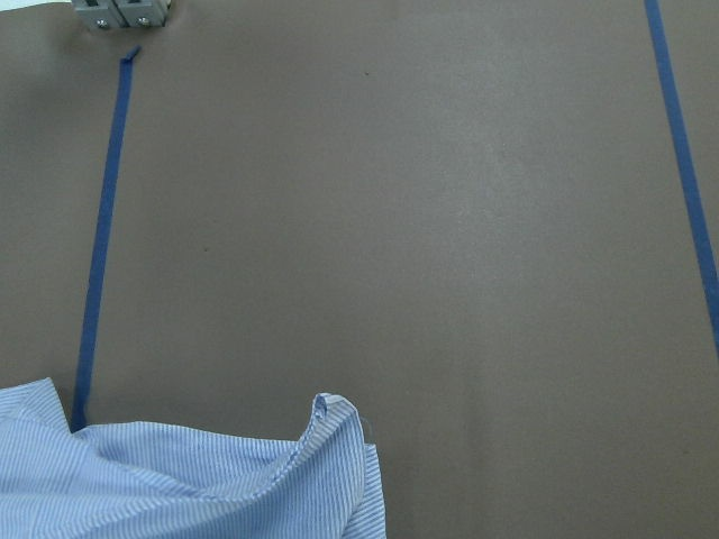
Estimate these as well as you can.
- depth to the spot at (x=375, y=392): 31.6 cm.
- depth of the spot at (x=420, y=266): 33.9 cm.
- distance the spot at (x=375, y=392) to the spot at (x=413, y=295): 6.5 cm.
